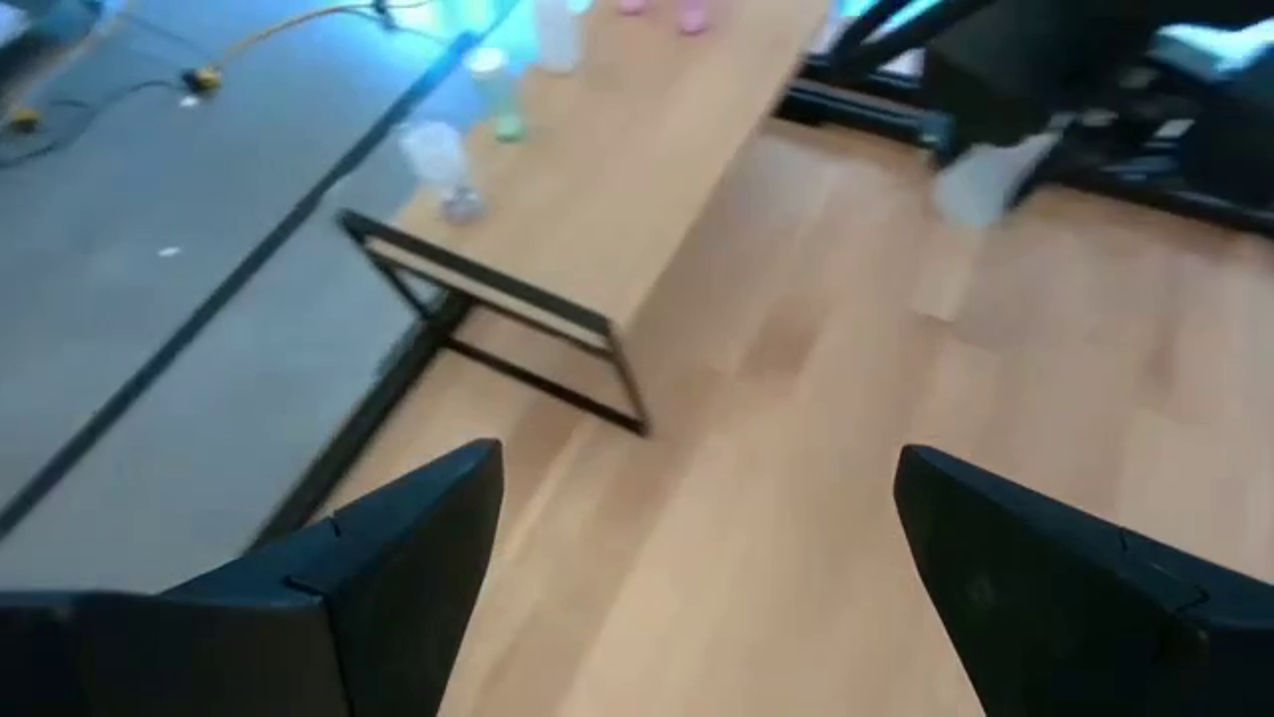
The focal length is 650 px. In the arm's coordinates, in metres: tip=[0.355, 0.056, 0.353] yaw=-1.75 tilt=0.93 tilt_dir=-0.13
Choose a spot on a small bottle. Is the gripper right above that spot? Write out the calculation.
Small bottle: at (488, 60)
Going straight down, the gripper lands at: (696, 701)
Error right in the image ≈ -0.122 m
Error up in the image ≈ 0.355 m
Image right, in the arm's axes = (cos(yaw), sin(yaw)) = (cos(-1.75), sin(-1.75)) = (-0.178, -0.984)
Image up, in the arm's axes = (-sin(yaw), cos(yaw)) = (0.984, -0.178)
Move = error right × image right + error up × image up = -0.122 × (-0.178, -0.984) + 0.355 × (0.984, -0.178) = (0.371, 0.057) m
Goal = tip + move = (0.355, 0.056) + (0.371, 0.057) = (0.726, 0.113) m
Distance to move = √(0.371² + 0.057²) = 0.375 m
Lined up (within 0.02 m)? 0.375 ≥ 0.02, so no
